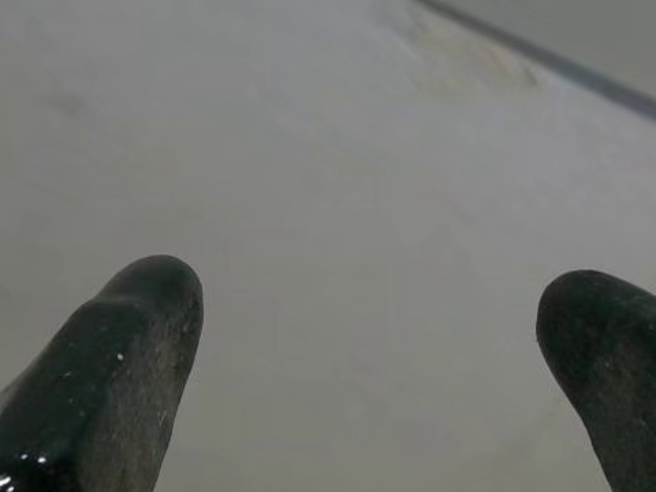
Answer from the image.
Compute the depth of the point at [573, 293] in camera coordinates. Measure in centimetres. No need to be exact.
9 cm
Please report the distance between the lens and the point at [550, 37]. Measure in centimetres. No need to be exact.
32 cm
How much distance separates the camera from the point at [212, 88]? Measure in centimetres. No need to be exact.
37 cm
I'd like to know the distance between the point at [443, 149] and the point at [212, 88]. Measure in centimetres. No need to be exact.
16 cm
camera to the point at [196, 197] distance pls
Measure in centimetres. No need to be exact.
42 cm
Quick one: depth of the point at [443, 149]? Measure in centimetres. No need to be exact.
37 cm
Camera distance of the point at [17, 41]? Measure in centimetres. No need to be exact.
37 cm
